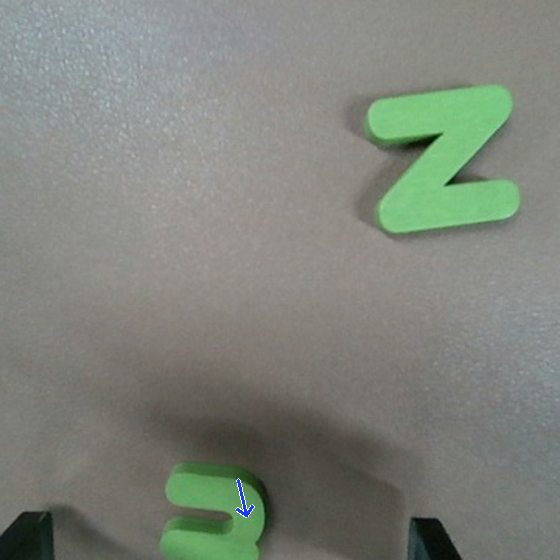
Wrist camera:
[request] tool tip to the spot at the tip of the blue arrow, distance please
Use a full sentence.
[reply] The straight-line distance between the gripper tips and the spot at the tip of the blue arrow is 23 millimetres.
